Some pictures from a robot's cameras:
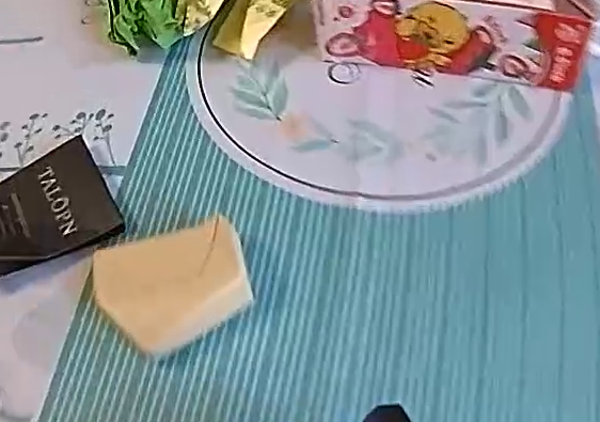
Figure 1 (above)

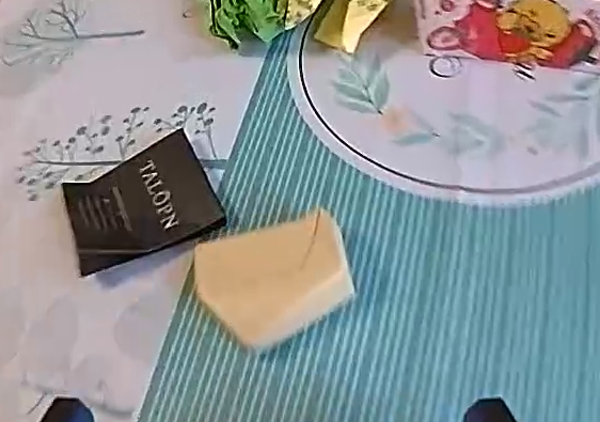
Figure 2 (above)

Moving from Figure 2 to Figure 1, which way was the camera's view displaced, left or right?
Right
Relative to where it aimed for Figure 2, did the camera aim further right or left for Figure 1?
Right
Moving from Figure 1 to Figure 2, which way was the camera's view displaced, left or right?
Left
